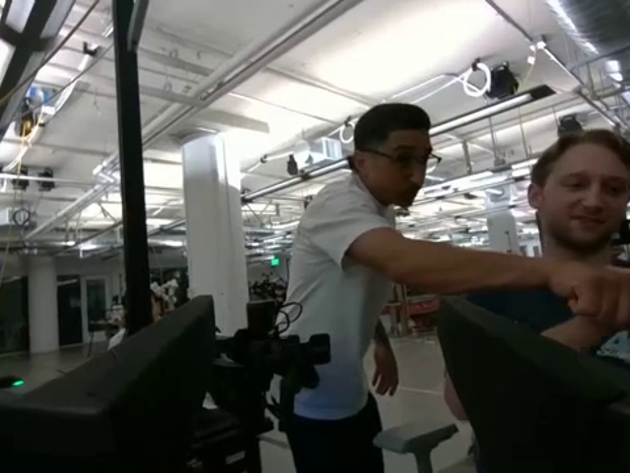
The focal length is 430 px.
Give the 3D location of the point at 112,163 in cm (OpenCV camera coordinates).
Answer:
(-191.1, -68.5, 388.6)

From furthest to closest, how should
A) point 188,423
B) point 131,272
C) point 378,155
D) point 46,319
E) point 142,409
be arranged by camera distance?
point 46,319
point 378,155
point 131,272
point 188,423
point 142,409

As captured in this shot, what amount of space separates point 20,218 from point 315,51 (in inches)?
140.85

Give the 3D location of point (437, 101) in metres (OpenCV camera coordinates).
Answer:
(1.108, -1.222, 3.936)

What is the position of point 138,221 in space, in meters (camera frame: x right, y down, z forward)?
(-0.317, -0.027, 0.744)

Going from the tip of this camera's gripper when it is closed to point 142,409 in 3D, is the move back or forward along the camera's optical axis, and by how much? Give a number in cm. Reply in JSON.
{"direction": "back", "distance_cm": 4.8}

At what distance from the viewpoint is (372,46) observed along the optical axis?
3.11 metres

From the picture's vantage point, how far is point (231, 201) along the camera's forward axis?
3578mm

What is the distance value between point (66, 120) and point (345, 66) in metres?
2.30

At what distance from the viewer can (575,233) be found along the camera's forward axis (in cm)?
68.7

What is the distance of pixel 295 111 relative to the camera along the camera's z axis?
3.87m

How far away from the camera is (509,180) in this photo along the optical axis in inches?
193.50

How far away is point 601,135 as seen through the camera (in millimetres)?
694

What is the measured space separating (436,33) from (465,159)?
7.126 ft

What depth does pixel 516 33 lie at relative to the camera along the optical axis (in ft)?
10.31

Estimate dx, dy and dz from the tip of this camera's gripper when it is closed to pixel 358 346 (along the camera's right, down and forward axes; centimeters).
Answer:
(9.2, 22.1, 83.0)

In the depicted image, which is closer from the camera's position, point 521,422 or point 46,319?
point 521,422

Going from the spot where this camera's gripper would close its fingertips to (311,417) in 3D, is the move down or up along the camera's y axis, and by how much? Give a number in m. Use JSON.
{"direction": "down", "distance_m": 0.379}

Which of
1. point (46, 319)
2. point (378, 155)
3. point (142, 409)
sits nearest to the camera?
point (142, 409)

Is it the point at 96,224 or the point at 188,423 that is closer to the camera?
the point at 188,423

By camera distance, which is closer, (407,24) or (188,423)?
(188,423)

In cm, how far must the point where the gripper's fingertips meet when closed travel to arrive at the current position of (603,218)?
71.0

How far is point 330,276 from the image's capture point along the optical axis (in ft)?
2.95

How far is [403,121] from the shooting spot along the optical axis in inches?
34.89

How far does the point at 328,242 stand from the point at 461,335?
750 millimetres

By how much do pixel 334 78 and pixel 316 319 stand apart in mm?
2928

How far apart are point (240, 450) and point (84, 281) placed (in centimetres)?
427.4
